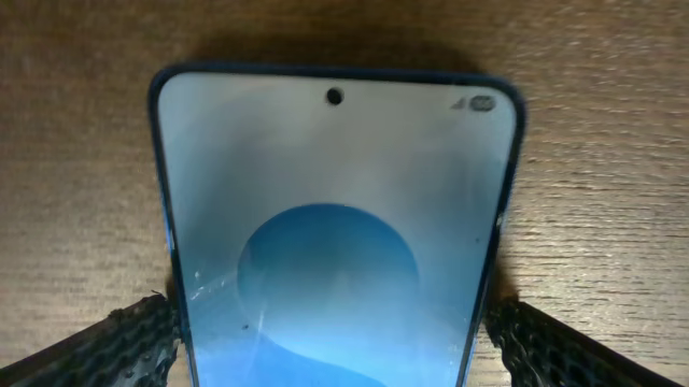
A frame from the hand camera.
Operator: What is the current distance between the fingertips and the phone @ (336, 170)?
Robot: ~0.044 m.
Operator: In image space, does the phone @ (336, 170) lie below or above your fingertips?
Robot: Above.
